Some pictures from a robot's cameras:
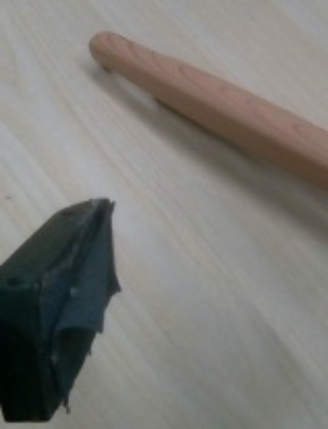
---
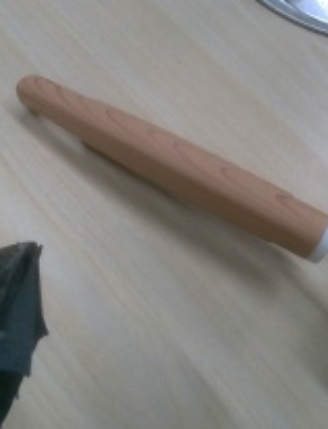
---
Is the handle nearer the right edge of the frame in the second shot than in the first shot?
No
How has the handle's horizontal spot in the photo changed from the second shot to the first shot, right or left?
Right
